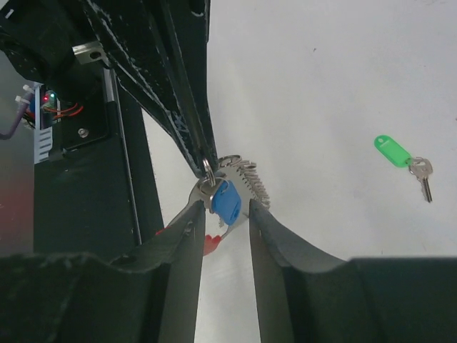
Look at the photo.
the green key seen at column 388, row 146 major axis length ... 1.9 inches.
